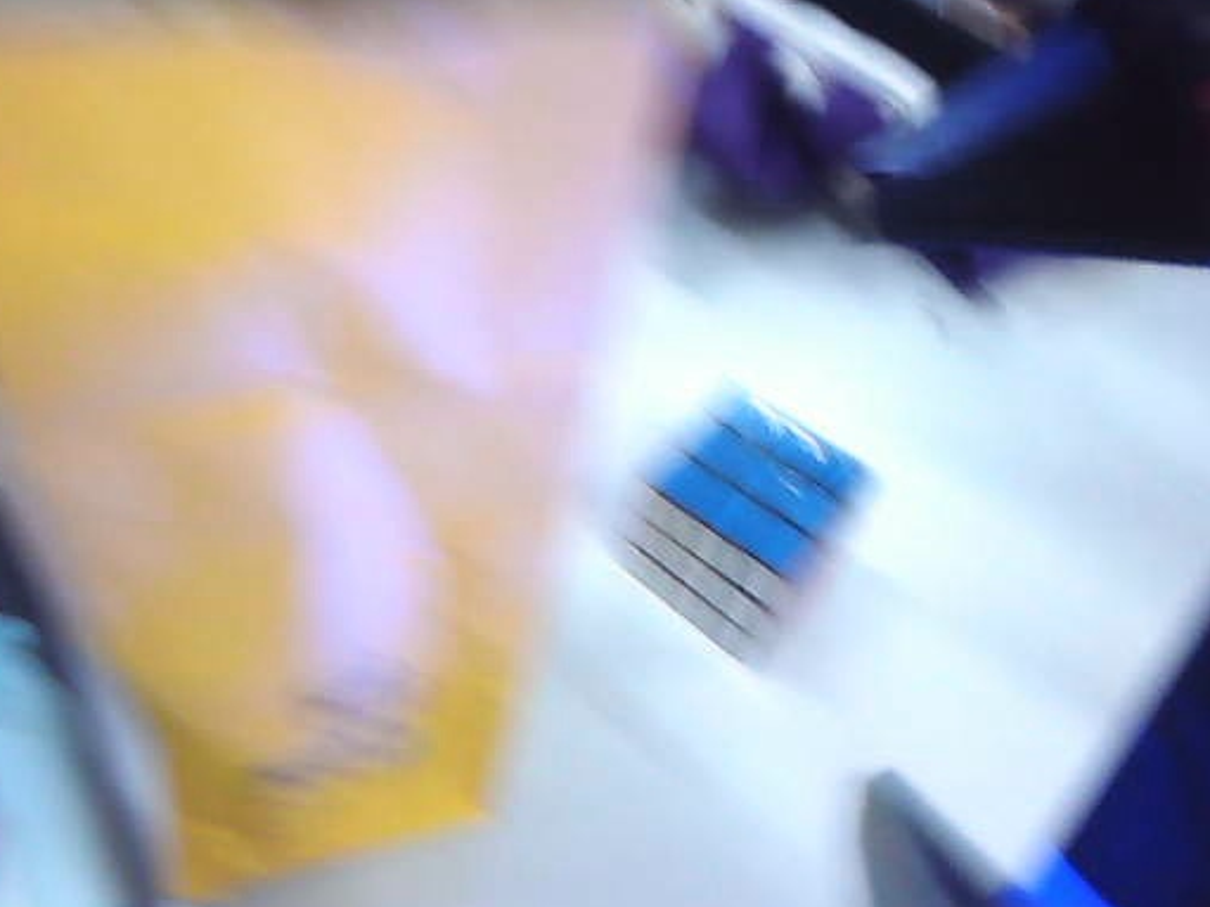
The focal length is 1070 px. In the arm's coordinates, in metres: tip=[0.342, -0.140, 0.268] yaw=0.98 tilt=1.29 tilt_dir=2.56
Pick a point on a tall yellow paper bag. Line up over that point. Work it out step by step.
Tall yellow paper bag: at (259, 422)
Spot straight below the gripper: below the image
Gap right in the image ≈ -0.032 m
Gap up in the image ≈ 0.070 m
Image right, in the arm's axes = (cos(yaw), sin(yaw)) = (cos(0.98), sin(0.98)) = (0.557, 0.830)
Image up, in the arm's axes = (-sin(yaw), cos(yaw)) = (-0.830, 0.557)
Move = gap right · image right + gap up · image up = -0.032 · (0.557, 0.830) + 0.070 · (-0.830, 0.557) = (-0.076, 0.012) m
New position = tip + move = (0.342, -0.140) + (-0.076, 0.012) = (0.266, -0.128) m
Distance to move = √((-0.076)² + 0.012²) = 0.077 m
Lined up before moving (within 0.02 m)? 0.077 ≥ 0.02, so no
